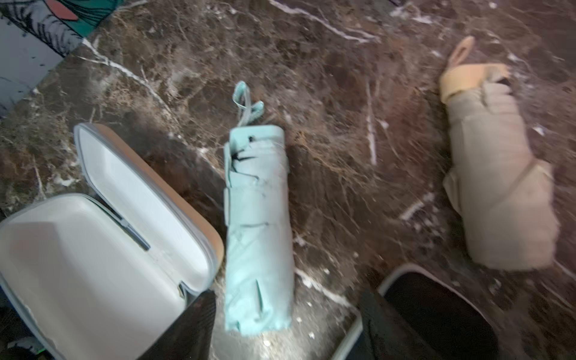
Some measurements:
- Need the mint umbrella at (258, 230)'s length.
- 201 mm
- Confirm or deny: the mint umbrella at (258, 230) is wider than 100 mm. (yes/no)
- no
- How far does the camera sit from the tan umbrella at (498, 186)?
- 153 mm
